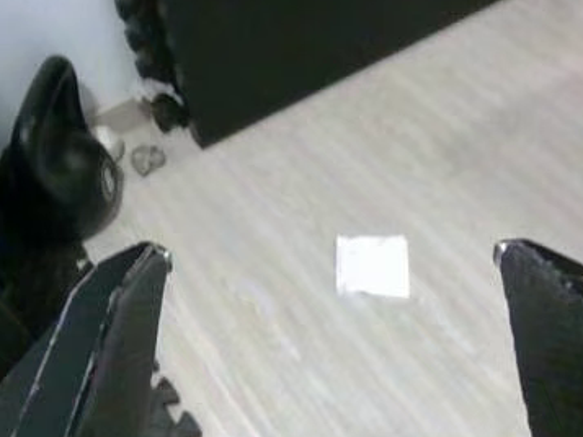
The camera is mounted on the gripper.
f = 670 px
Tell which is farther away: the surface at x=43, y=291 or the surface at x=8, y=339.
Answer:
surface at x=43, y=291
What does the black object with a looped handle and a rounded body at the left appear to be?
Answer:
It appears to be a kettlebell.
Depth reading at the flat white paper square at pixel x=374, y=266 (centimeters)? Round it. Digits only.
Answer:
93
Report the depth value at the surface at x=296, y=397. [centimeters] Round it. Digits only.
Answer:
83
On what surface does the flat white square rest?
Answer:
The flat white square rests on the pale, wood-patterned floor.
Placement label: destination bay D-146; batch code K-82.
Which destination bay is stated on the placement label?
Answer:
The stated destination bay is D-146.
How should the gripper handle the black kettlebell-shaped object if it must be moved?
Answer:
It should be grasped securely by its looped handle and lifted slowly, as it may be heavy.
Is the pale floor at pixel x=541, y=131 nearer to the camera than the surface at x=231, y=328, or the other way round?
Answer:
surface at x=231, y=328
